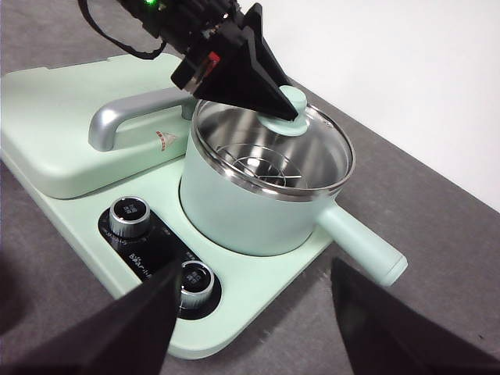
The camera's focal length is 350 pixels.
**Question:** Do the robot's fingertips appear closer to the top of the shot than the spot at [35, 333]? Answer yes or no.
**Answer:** yes

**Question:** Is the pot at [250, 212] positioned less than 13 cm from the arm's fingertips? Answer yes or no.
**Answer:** no

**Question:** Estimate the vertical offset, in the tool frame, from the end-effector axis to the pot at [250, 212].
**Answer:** 5.5 cm down

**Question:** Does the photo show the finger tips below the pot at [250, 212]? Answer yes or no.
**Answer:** yes

